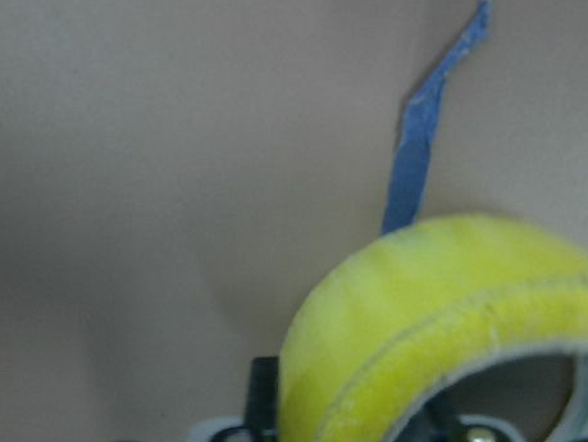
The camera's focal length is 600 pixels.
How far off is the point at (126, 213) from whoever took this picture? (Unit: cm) From the viewpoint of this photo, the point at (126, 213) is 15.6 cm away.
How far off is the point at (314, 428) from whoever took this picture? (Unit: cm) From the viewpoint of this photo, the point at (314, 428) is 11.8 cm away.
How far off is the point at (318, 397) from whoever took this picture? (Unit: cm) From the viewpoint of this photo, the point at (318, 397) is 12.1 cm away.
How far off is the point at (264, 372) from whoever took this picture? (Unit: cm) From the viewpoint of this photo, the point at (264, 372) is 14.4 cm away.
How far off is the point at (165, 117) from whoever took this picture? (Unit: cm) From the viewpoint of this photo, the point at (165, 117) is 15.0 cm away.
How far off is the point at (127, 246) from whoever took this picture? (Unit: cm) From the viewpoint of this photo, the point at (127, 246) is 15.8 cm away.
